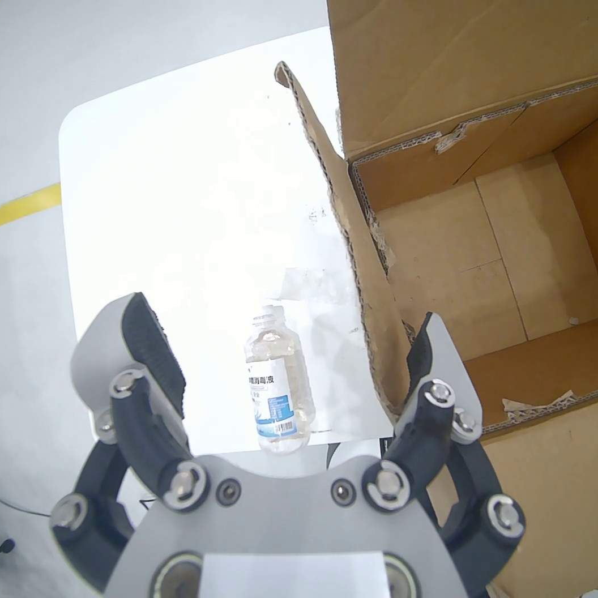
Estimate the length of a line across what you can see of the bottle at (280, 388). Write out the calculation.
Real size ≈ 18.1 cm
Opposite edges: (266, 305), (291, 452)
Size in pixels = sqrt((291 - 266)^2 + (452 - 305)^2) = 149 px
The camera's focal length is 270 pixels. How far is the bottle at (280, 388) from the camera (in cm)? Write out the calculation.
Distance = focal length * real size / size in pixels = 270 * 18.1 / 149 = 32.8 cm
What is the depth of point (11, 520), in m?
1.146
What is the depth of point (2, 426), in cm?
117.1
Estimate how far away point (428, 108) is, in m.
0.190
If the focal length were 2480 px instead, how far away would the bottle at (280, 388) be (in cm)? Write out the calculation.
Distance = focal length * real size / size in pixels = 2480 * 18.1 / 149 = 301.3 cm
